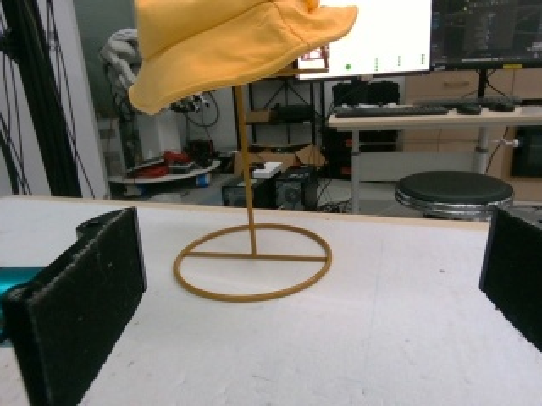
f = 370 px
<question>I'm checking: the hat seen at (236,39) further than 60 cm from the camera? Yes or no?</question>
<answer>No.</answer>
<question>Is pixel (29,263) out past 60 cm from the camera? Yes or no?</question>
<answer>No.</answer>
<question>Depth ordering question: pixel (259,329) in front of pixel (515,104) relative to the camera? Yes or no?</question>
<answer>Yes.</answer>
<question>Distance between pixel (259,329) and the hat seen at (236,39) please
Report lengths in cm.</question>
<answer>Straight line: 20 cm.</answer>
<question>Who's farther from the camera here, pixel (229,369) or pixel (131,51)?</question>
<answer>Pixel (131,51) sits farther back.</answer>
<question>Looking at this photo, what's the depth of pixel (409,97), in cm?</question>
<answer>Roughly 232 cm.</answer>
